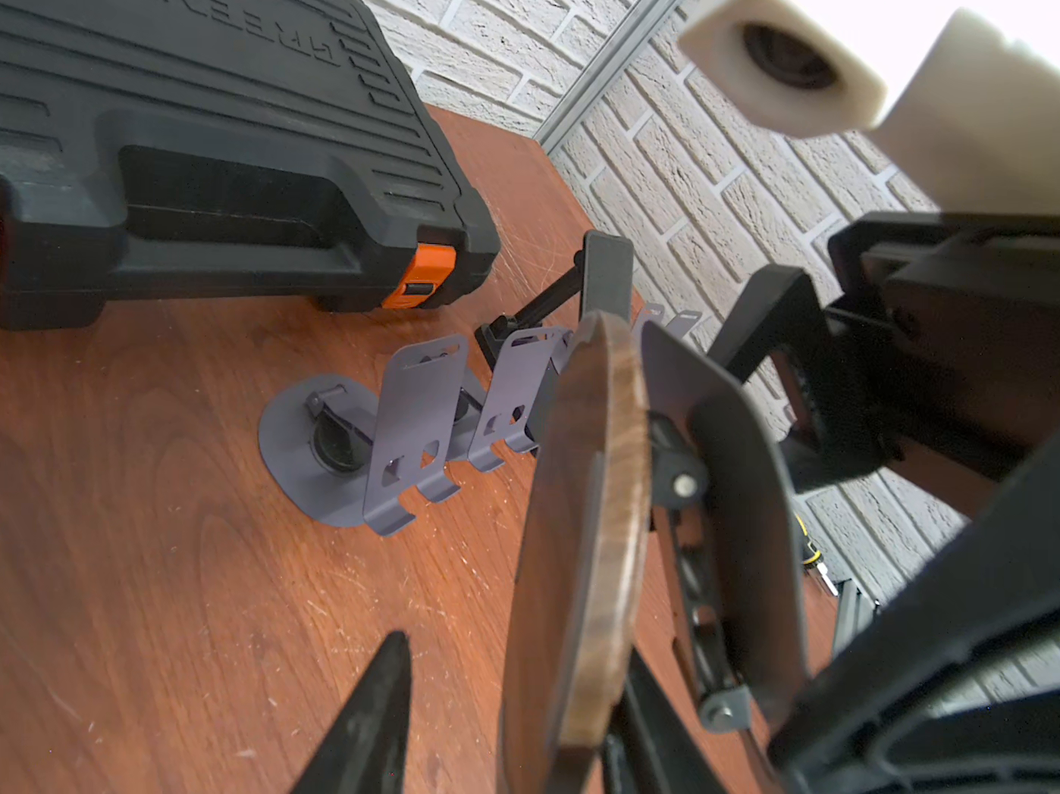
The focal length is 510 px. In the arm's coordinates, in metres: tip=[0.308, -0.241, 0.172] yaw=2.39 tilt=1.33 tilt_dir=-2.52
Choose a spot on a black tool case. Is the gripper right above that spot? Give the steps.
Black tool case: pixel (66, 60)
Where the gripper would land: (235, 773)
Gap right in the picture ≈ -0.164 m
Gap up in the picture ≈ 0.196 m
Picture right, in the arm's axes = (cos(yaw), sin(yaw)) = (cos(2.39), sin(2.39)) = (-0.731, 0.683)
Picture up, in the arm's axes = (-sin(yaw), cos(yaw)) = (-0.683, -0.731)
Move = gap right × picture right + gap up × picture up = -0.164 × (-0.731, 0.683) + 0.196 × (-0.683, -0.731) = (-0.014, -0.255) m
Target = tip + move = (0.308, -0.241) + (-0.014, -0.255) = (0.294, -0.496) m
Length of the move = √((-0.014)² + (-0.255)²) = 0.255 m
Lined up (within 0.02 m)? 0.255 ≥ 0.02, so no
